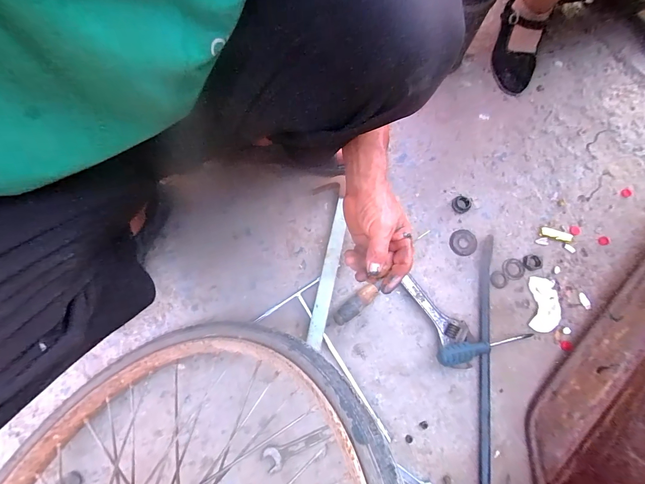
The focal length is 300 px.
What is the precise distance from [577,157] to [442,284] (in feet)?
1.371

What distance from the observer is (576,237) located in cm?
58.3

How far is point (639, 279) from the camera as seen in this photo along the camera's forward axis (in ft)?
1.720

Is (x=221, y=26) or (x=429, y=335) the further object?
(x=429, y=335)

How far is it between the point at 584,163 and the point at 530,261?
270 millimetres

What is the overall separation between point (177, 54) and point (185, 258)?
41.2cm

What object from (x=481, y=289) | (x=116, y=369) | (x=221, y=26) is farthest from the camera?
(x=481, y=289)

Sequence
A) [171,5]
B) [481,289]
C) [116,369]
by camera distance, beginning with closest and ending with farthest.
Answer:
[171,5], [116,369], [481,289]

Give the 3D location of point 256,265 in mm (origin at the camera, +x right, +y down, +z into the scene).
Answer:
(-126, 45, 565)

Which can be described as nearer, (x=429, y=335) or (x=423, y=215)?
(x=429, y=335)

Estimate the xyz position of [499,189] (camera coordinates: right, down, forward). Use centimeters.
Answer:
(36.3, -10.8, 61.3)

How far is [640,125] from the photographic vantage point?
0.667 metres

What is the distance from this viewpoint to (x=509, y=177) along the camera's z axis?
62.2cm

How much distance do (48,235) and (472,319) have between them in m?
0.600

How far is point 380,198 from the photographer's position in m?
0.371

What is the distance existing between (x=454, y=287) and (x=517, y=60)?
1.728ft

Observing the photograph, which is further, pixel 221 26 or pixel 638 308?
pixel 638 308

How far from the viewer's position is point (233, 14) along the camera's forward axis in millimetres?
224

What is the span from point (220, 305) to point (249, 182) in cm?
24.8

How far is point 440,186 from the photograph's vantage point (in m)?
0.613

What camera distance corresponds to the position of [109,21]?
0.175 metres

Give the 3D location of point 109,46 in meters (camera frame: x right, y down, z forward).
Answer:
(-0.132, -0.122, 0.185)

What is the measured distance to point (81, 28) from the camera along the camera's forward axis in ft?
0.557
